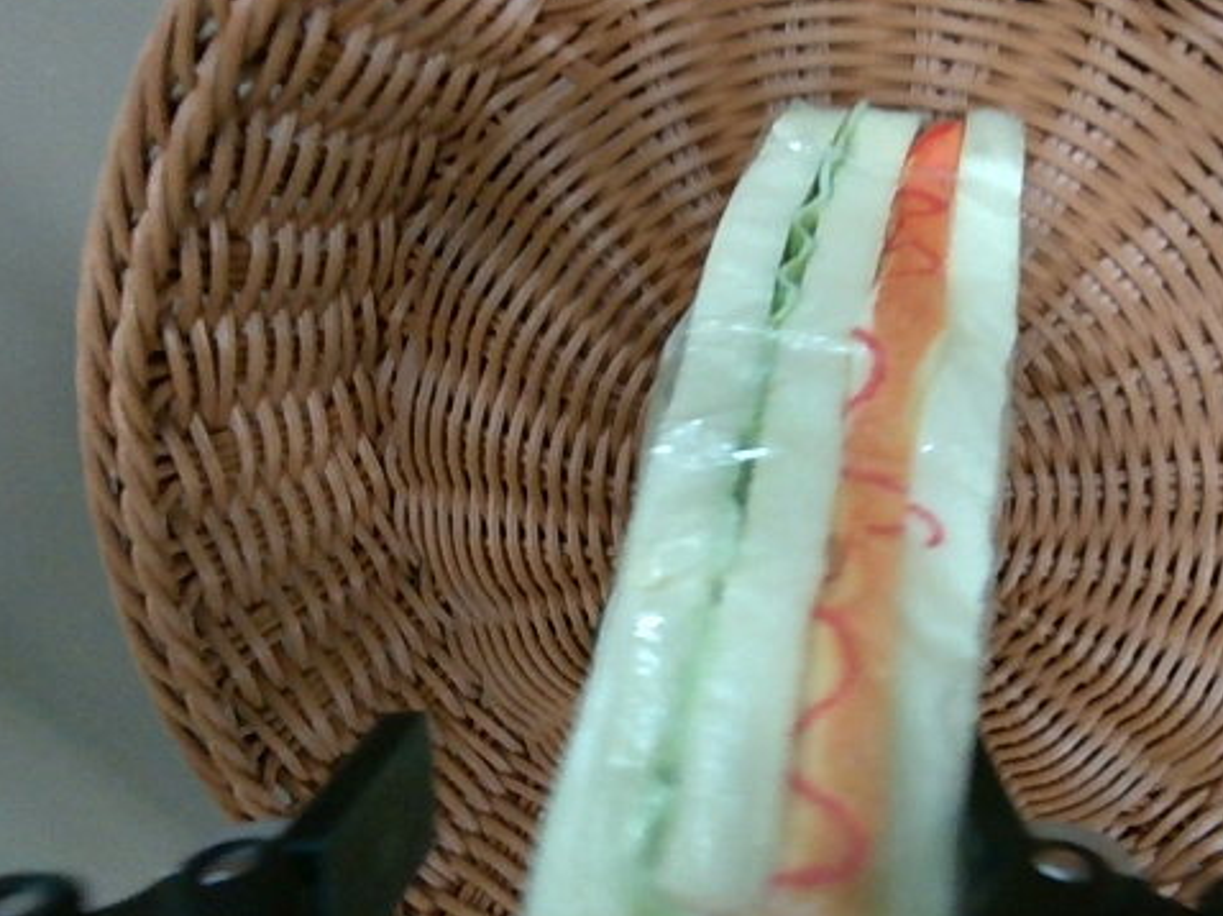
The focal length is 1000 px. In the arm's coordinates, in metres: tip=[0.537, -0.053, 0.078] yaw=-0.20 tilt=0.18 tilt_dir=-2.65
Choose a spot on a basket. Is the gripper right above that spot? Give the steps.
Basket: at (464, 72)
Spot straight below the gripper: (685, 743)
Error right in the picture ~ -0.052 m
Error up in the picture ~ 0.110 m
Picture right, in the arm's axes = (cos(yaw), sin(yaw)) = (cos(-0.20), sin(-0.20)) = (0.980, -0.199)
Picture up, in the arm's axes = (-sin(yaw), cos(yaw)) = (0.199, 0.980)
Move = error right * picture right + error up * picture up = -0.052 * (0.980, -0.199) + 0.110 * (0.199, 0.980) = (-0.029, 0.118) m
Goal = tip + move = (0.537, -0.053) + (-0.029, 0.118) = (0.508, 0.065) m
Distance to move = sqrt((-0.029)**2 + 0.118**2) = 0.122 m
Lined up (within 0.02 m)? 0.122 >= 0.02, so no
